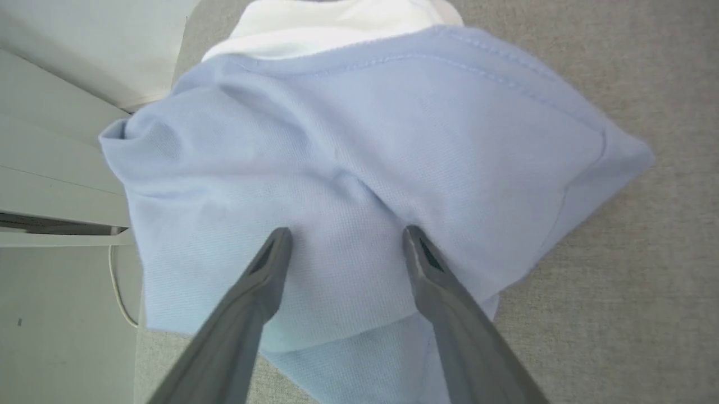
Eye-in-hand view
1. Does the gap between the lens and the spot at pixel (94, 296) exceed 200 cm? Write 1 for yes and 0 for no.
0
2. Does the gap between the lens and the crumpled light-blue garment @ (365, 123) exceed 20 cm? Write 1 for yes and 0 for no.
0
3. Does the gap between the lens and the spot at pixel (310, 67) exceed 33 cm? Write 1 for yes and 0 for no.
0
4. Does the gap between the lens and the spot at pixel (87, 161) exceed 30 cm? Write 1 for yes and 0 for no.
1
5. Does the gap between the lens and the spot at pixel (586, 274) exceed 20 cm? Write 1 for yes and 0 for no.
0
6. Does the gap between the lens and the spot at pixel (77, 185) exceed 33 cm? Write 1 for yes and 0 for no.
1
